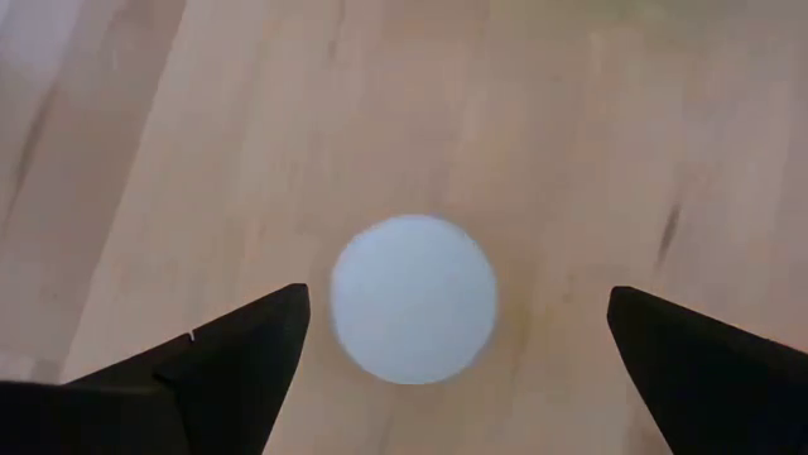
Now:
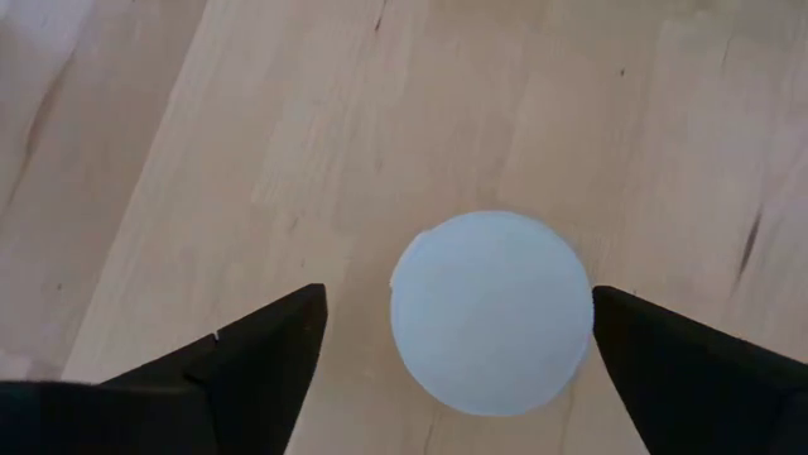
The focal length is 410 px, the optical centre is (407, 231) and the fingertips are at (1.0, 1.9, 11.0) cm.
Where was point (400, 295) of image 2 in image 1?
[339, 292]
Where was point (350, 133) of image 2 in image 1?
[311, 144]
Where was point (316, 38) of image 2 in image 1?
[280, 55]
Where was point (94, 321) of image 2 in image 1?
[87, 324]
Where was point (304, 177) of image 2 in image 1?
[271, 186]
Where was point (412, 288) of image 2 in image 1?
[345, 285]
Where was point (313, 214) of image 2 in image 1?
[279, 220]
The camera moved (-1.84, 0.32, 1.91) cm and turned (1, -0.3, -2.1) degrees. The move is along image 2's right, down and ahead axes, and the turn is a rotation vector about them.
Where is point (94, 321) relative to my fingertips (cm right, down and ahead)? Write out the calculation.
In image 1: (87, 324)
Lens distortion: small
Without the rotation = (87, 324) rotated by (-1, 0.3, 2.1) degrees = (86, 319)
Parallax in x = 86 − 94 = -8 px, too small to triangulate
Estimated depth ≈ 15.6 cm
Right of the camera ≈ -12.1 cm
Down from the camera ≈ 3.5 cm
Offset = (right, down, depth) − fingertips = (-12.1, 3.5, 15.6) − (1.0, 1.9, 11.0) = (-13.1, 1.6, 4.6) cm
If I closed now, would that point be between the fingertips? no
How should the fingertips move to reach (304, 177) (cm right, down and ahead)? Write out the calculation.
In image 1: (271, 186)
Lens distortion: small
Without the rotation = (271, 186) rotated by (-1, 0.3, 2.1) degrees = (275, 188)
Parallax in x = 275 − 304 = -29 px
Pixels from centre = 275 − 407 = -132 px
Depth = (focal length × move right − pixels from centre × move ahead) ÷ parallax = (410 × (-1.84) − (-132) × 1.91) ÷ (-29) = (-754.4 − (-252.12)) ÷ (-29) = -502.28 ÷ (-29) = 17.3 cm
Right of the camera = (x − centre x) × depth ÷ focal length = (304 − 407) × 17.3 ÷ 410 = -4.3 cm
Down from the camera = (y − centre y) × depth ÷ focal length = (177 − 231) × 17.3 ÷ 410 = -2.3 cm
Offset = (right, down, depth) − fingertips = (-4.3, -2.3, 17.3) − (1.0, 1.9, 11.0) = (-5.3, -4.2, 6.3) cm
If I closed now, would that point be between the fingertips? no
